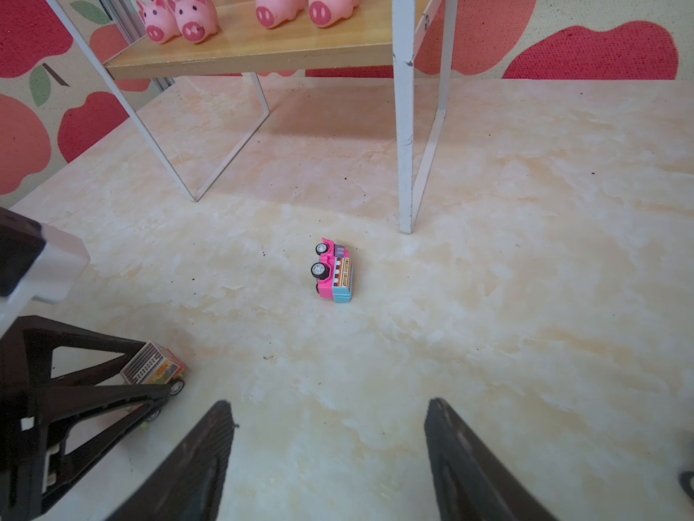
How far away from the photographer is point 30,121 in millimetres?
499

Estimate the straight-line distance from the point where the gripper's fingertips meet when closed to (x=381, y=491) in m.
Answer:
0.125

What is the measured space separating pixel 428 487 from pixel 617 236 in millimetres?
239

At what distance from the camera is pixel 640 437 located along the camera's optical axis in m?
0.184

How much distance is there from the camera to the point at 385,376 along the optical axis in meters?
0.223

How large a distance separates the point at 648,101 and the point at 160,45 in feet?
1.712

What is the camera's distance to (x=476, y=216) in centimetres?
29.2

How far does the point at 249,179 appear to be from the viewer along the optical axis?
39.0cm

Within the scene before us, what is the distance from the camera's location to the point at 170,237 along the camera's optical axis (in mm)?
350

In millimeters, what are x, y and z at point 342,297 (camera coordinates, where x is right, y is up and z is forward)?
(-5, -29, 252)

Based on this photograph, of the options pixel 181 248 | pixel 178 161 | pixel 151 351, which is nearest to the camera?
pixel 151 351

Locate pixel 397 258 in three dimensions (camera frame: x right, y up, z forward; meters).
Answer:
(0.047, 0.003, 0.280)

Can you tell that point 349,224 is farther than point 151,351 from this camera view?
Yes

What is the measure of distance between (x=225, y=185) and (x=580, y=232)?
39.9cm

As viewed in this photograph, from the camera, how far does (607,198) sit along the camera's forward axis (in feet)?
0.921

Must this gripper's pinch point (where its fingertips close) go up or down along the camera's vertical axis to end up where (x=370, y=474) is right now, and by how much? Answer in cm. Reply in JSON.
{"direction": "down", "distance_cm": 7.9}

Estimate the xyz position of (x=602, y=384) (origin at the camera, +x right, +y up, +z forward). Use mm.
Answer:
(162, -73, 202)

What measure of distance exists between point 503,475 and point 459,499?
0.022 meters

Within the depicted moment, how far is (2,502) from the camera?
0.128 metres

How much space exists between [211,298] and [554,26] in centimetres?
51.2

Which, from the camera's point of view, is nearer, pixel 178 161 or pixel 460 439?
pixel 460 439

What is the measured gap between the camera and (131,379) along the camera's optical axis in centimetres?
21.3

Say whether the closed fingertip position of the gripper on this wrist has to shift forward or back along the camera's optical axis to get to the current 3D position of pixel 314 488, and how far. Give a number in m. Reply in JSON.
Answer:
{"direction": "forward", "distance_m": 0.094}

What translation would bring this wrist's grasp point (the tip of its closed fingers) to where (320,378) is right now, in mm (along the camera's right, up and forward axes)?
(-15, -38, 132)

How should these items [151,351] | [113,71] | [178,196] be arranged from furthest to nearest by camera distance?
1. [178,196]
2. [113,71]
3. [151,351]

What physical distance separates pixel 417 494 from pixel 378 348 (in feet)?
0.284
